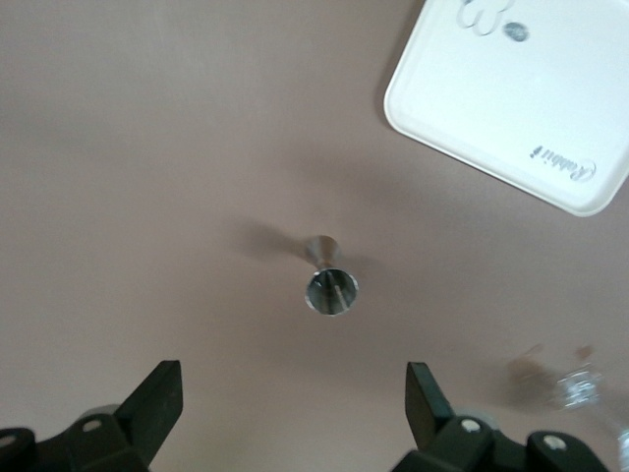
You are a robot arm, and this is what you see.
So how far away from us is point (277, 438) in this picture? Approximately 0.545 metres
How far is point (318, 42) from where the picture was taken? Approximately 0.387 metres
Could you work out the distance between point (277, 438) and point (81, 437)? Approximately 0.502 metres
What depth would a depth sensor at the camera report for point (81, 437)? Approximately 0.100 metres
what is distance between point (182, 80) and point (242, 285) Approximately 0.237 metres
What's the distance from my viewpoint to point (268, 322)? Approximately 0.484 metres
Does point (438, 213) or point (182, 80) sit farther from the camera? Point (438, 213)
